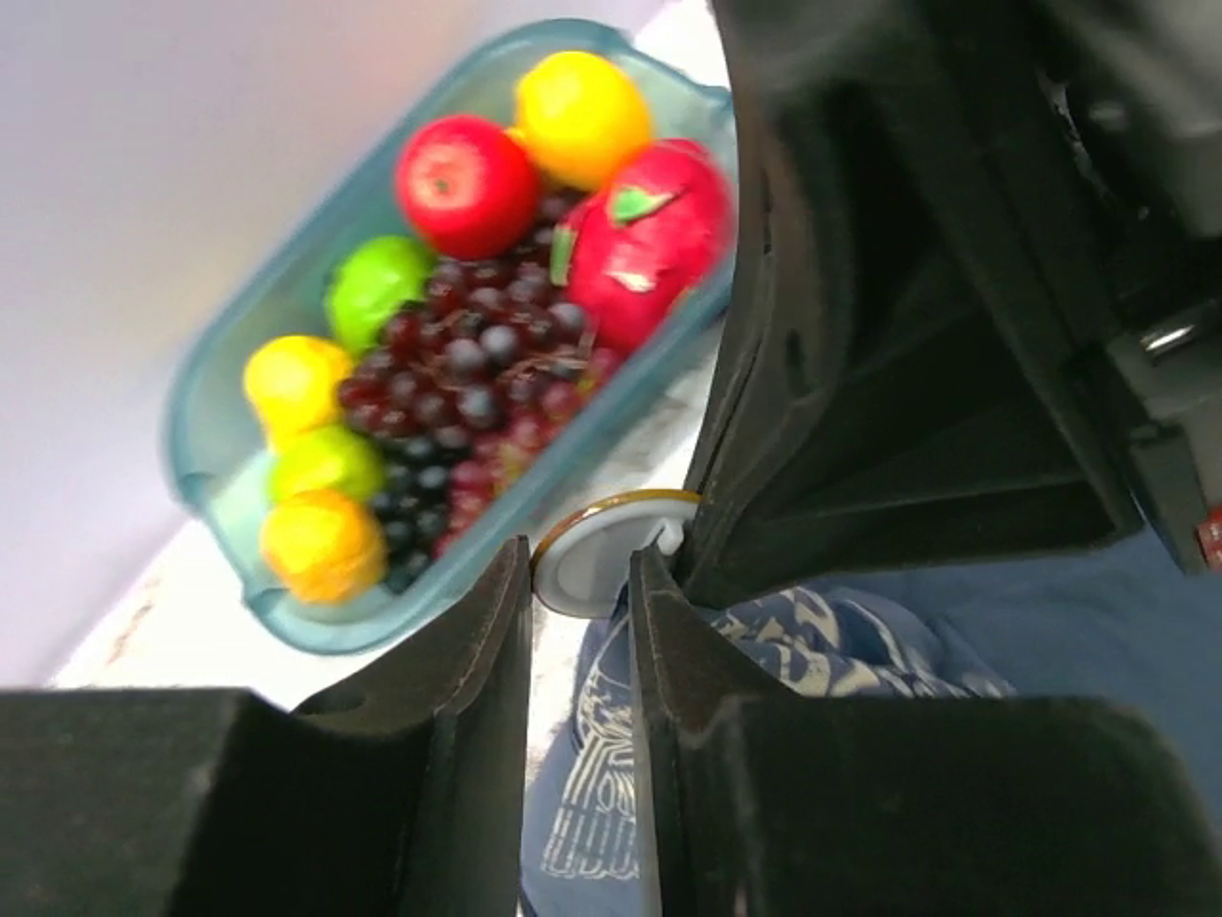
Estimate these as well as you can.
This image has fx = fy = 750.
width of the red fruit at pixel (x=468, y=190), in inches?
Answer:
2.8 inches
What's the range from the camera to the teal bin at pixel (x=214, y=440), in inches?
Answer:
18.0 inches
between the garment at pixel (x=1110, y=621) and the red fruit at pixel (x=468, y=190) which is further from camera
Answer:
the red fruit
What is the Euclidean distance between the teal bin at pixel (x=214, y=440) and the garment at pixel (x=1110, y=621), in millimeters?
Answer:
489 millimeters
